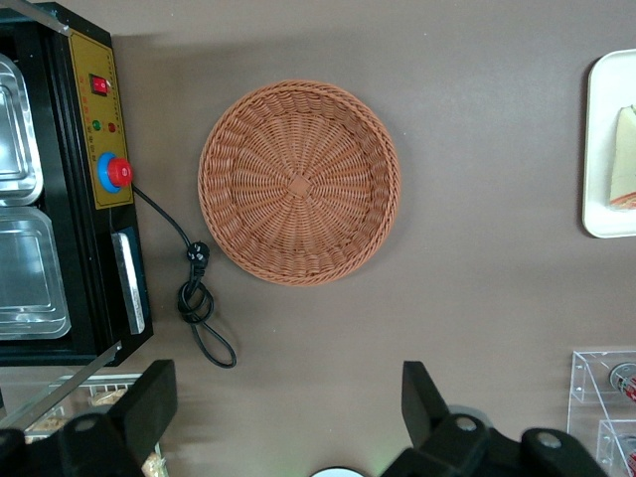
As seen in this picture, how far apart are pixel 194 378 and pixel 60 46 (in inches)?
21.19

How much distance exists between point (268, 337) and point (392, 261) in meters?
0.247

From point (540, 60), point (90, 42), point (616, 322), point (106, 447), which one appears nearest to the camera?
point (106, 447)

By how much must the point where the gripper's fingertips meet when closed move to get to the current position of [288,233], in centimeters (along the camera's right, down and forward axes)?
(-3.8, -6.9, 44.6)

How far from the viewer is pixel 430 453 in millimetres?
89

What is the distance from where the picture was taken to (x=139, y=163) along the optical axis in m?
0.618

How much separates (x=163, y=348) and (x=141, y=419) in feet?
2.031

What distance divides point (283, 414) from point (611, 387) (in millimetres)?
560

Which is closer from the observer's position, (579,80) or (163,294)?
(579,80)

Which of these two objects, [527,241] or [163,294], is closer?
[527,241]

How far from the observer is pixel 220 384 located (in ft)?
2.260

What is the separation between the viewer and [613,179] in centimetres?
57.0

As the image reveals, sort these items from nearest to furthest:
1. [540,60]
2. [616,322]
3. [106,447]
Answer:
[106,447], [540,60], [616,322]

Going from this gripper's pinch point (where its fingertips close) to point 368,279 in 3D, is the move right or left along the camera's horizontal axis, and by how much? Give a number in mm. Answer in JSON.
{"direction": "right", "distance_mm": 90}

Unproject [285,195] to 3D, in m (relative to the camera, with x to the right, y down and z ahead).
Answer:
(-0.054, -0.075, 0.597)

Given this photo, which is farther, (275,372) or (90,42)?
(275,372)

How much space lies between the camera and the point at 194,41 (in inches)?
22.69

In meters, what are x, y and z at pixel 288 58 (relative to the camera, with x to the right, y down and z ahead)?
(-0.048, -0.276, 0.572)

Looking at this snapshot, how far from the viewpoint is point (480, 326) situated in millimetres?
636

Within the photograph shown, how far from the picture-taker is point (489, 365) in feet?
2.129

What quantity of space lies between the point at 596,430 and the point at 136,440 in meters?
0.802

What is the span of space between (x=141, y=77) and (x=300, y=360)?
0.525 metres

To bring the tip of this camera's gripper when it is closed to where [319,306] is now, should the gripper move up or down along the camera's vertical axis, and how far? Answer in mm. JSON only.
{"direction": "down", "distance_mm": 53}

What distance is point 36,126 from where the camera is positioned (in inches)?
18.79

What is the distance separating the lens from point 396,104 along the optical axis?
1.887 ft

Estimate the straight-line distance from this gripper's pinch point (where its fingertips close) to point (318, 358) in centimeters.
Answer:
52.4

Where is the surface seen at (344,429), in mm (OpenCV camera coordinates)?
(43, 335, 691)
